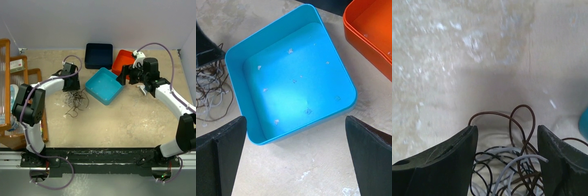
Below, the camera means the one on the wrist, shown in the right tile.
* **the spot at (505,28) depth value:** 0.14 m
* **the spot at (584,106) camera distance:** 0.16 m
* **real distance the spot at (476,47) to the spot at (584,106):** 0.11 m
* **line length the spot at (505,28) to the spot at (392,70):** 0.10 m
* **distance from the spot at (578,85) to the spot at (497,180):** 0.12 m
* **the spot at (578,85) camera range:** 0.15 m
